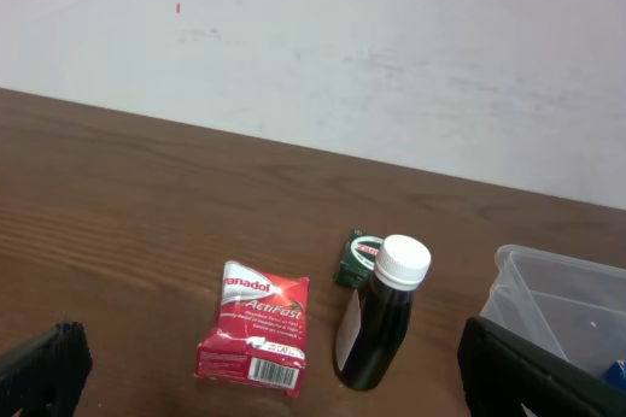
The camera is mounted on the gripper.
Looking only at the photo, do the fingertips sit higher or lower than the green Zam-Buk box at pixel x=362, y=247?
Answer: lower
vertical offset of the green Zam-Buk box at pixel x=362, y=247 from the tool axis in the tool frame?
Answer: down by 131 millimeters
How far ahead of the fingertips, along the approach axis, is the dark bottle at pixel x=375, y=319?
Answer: around 113 millimeters
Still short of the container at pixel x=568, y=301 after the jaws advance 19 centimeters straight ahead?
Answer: nope
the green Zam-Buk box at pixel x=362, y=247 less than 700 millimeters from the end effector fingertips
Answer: yep
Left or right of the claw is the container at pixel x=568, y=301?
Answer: right
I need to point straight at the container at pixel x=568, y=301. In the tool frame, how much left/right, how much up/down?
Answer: right by 224 millimeters / down by 120 millimeters
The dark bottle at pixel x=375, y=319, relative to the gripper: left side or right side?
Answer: right
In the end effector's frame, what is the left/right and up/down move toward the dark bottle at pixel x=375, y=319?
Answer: right by 68 millimeters / down by 99 millimeters
